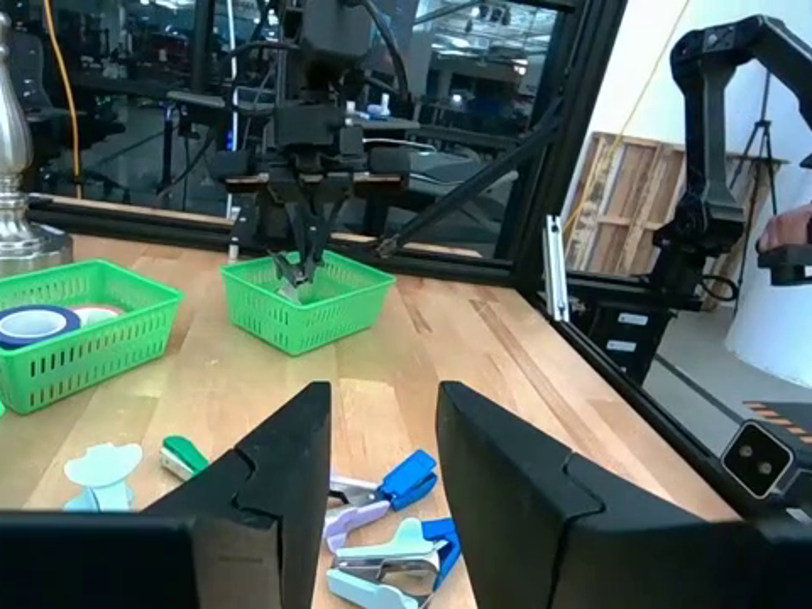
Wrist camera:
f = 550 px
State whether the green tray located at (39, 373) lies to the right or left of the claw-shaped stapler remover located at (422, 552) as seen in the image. Left
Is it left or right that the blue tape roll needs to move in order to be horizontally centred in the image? Right
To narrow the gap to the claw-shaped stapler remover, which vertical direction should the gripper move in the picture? Down
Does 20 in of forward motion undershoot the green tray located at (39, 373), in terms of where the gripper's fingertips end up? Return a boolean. False
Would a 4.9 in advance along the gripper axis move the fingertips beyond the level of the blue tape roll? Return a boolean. False
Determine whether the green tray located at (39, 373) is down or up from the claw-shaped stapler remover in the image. Up
